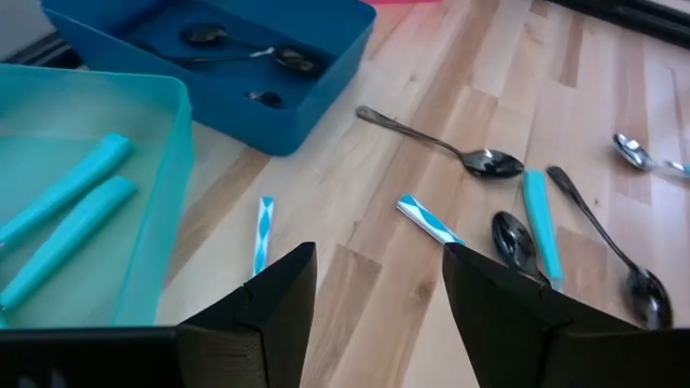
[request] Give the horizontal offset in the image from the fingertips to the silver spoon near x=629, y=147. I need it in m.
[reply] It's 0.294 m to the right.
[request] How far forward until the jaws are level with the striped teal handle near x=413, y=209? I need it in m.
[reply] 0.180 m in the pointing direction.
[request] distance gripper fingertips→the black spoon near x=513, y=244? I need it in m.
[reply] About 0.216 m.
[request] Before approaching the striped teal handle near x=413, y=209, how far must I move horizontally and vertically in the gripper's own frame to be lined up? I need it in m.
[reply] Move the gripper 0.044 m to the right and 0.056 m down.
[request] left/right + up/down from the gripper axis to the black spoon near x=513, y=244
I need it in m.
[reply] In gripper coordinates, pointing the fingers straight at the black spoon near x=513, y=244 calls for a shift of 0.124 m to the right and 0.078 m down.
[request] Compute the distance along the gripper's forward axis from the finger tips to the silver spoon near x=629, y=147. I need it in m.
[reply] About 0.276 m along the axis.
